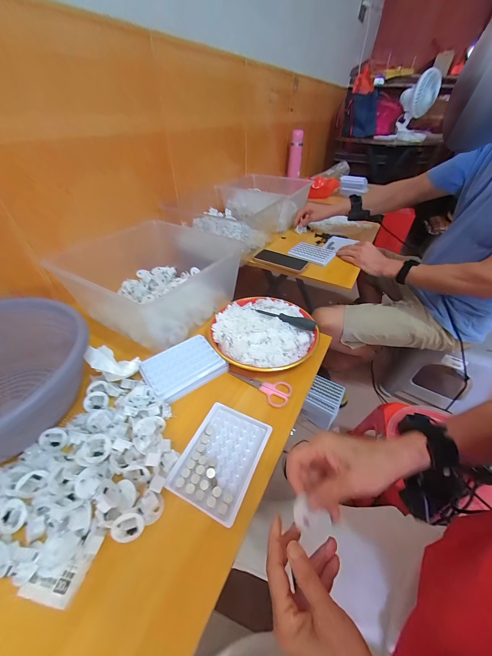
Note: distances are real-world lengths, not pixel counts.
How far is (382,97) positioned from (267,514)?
212.9 centimetres

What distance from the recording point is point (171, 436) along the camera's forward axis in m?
0.363

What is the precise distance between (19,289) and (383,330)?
2.910ft

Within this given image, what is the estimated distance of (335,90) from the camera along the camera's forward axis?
4.598ft

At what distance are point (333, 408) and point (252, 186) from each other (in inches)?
38.79

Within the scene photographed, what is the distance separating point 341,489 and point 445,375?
1186mm

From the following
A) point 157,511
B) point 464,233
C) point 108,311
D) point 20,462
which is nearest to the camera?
point 157,511

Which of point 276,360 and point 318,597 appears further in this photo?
point 276,360

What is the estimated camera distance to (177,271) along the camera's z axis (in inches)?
27.29

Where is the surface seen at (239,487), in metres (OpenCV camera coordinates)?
(-0.008, 0.199, 0.307)

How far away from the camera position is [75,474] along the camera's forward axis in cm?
30.2

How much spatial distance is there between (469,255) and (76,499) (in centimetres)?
93.8

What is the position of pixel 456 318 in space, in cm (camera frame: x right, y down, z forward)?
(59.0, -2.7, 68.7)

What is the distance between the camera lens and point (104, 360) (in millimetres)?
389

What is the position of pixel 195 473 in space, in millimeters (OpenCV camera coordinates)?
(-65, 186, 313)

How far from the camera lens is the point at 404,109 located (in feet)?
5.046

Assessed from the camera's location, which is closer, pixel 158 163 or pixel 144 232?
pixel 144 232

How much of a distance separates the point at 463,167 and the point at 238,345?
868 millimetres

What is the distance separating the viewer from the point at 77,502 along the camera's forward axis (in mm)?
276

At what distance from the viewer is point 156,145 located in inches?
28.55

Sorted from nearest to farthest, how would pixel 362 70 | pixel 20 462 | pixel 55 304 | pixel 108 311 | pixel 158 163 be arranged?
pixel 20 462, pixel 55 304, pixel 108 311, pixel 158 163, pixel 362 70

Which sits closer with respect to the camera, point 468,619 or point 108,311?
point 468,619

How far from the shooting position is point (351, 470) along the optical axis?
0.250 m
